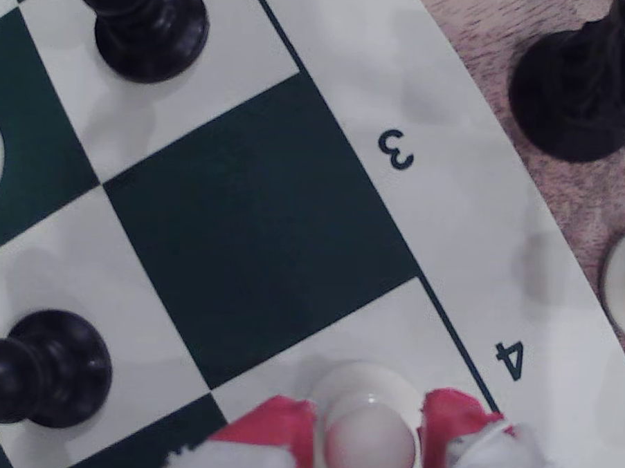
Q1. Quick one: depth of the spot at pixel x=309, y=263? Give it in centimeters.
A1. 12.9

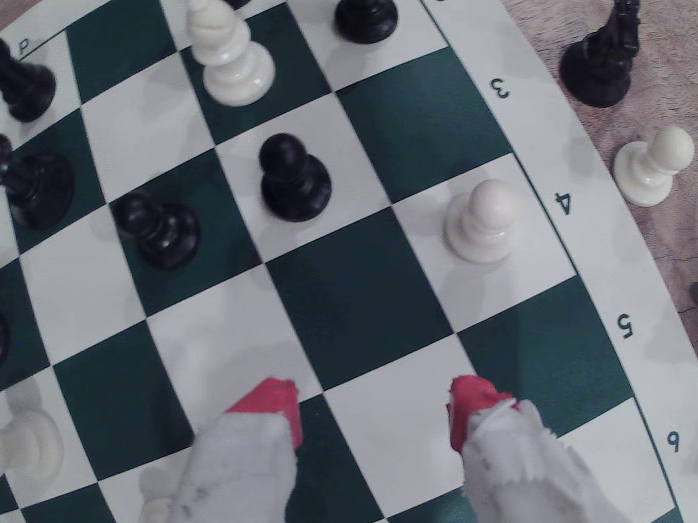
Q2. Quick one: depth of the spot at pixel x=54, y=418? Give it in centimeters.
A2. 16.1

